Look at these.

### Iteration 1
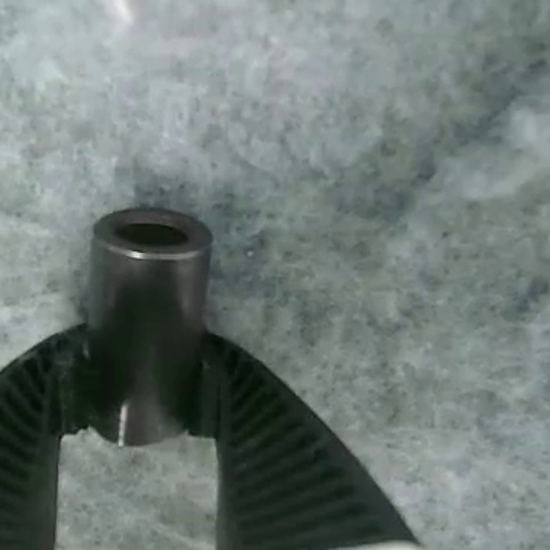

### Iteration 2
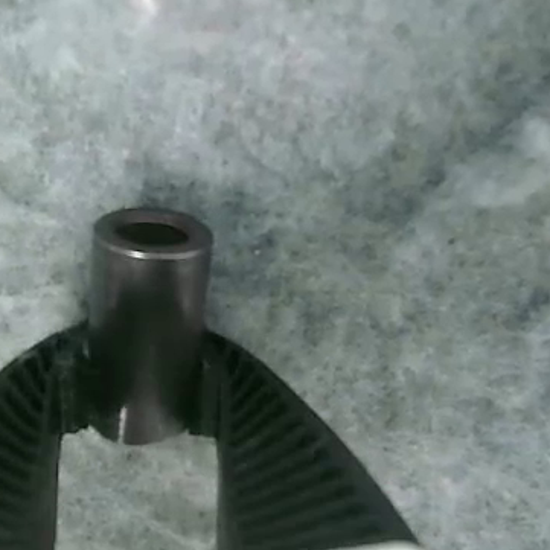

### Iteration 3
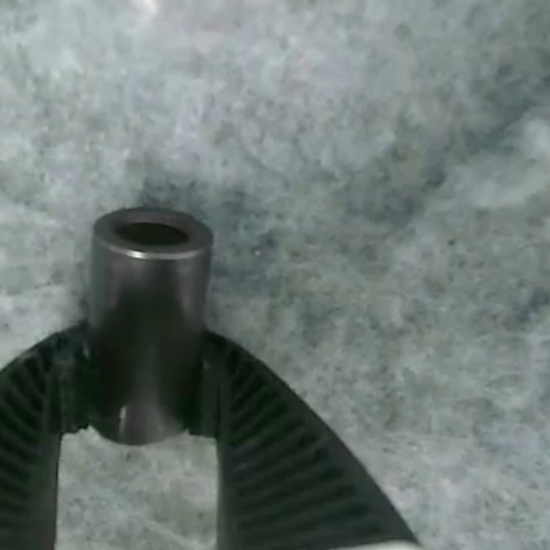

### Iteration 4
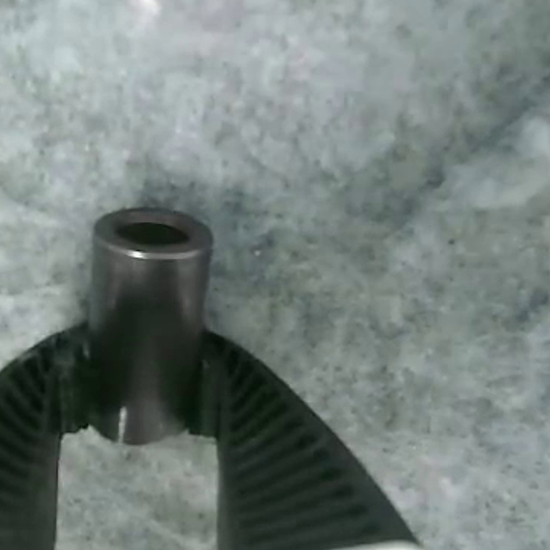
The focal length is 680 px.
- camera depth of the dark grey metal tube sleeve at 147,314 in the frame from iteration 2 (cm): 10.3
